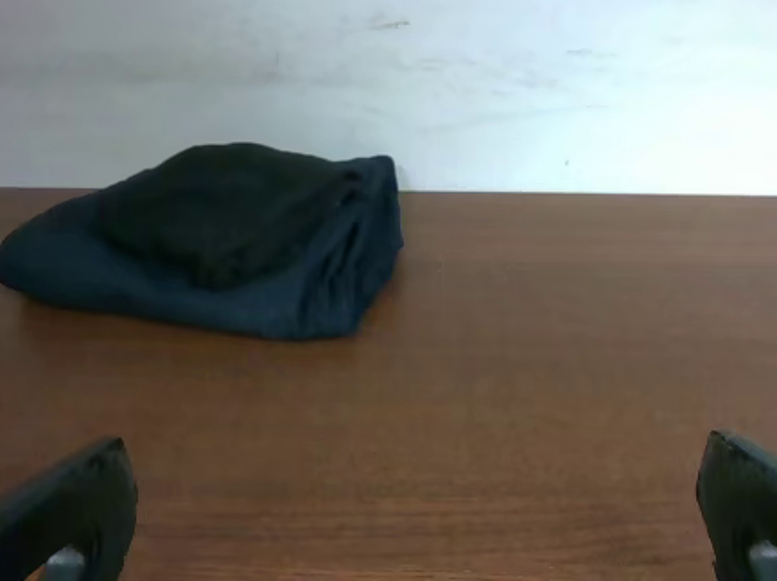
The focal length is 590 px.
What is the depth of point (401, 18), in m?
0.547
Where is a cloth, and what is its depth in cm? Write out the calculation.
Position in the image: (218, 214)
Edge pixels: (97, 216), (329, 216)
Span in the image = 329 - 97 = 232 px
Actual span ≈ 17.4 cm
Depth = focal length * actual span / span in the image = 590 * 17.4 / 232 = 44.2 cm
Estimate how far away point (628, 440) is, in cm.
32.5
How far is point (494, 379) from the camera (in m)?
0.369
